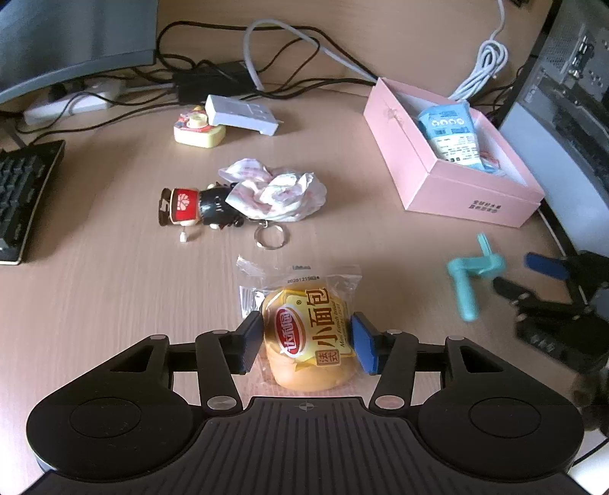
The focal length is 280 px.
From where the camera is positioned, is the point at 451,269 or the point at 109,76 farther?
the point at 109,76

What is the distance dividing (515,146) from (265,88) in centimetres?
42.6

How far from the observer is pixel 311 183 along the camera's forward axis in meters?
0.210

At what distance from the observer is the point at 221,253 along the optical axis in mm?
210

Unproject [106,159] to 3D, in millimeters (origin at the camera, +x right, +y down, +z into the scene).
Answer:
(-219, -99, 243)

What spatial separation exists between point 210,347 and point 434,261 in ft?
0.731

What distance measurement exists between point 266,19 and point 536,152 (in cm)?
45.0

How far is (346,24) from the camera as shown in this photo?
321 millimetres

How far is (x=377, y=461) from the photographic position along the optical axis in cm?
4.3

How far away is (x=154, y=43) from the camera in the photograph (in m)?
0.191

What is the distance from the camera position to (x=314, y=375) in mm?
126

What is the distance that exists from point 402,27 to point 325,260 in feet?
1.287

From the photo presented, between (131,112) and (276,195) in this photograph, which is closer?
(276,195)

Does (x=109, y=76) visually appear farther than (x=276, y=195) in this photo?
Yes

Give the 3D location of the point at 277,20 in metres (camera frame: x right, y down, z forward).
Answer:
(-0.040, -0.312, 0.293)

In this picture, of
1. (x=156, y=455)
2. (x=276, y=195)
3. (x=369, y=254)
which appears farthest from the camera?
(x=369, y=254)

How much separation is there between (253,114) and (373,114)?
0.550 ft

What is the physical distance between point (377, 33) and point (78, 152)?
1.469ft

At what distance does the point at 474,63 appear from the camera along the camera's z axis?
36.5 centimetres

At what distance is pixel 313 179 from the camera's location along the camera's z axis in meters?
0.212

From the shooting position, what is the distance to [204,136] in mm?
267

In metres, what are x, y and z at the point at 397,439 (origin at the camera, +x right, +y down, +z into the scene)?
(0.019, 0.040, 0.048)

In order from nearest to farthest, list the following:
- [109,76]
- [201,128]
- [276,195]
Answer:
[276,195]
[201,128]
[109,76]
